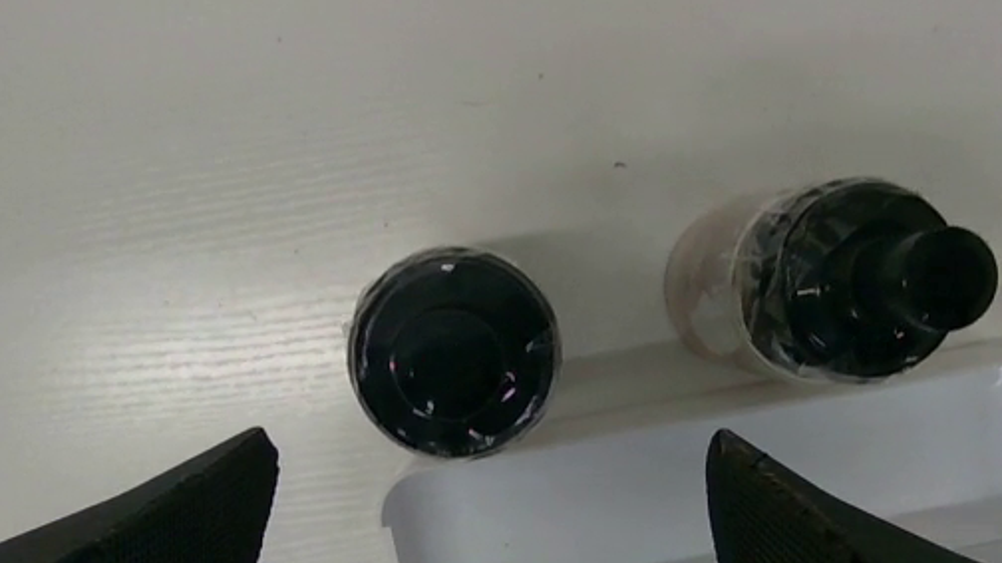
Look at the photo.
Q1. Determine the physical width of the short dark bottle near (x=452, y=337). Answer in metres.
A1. 0.056

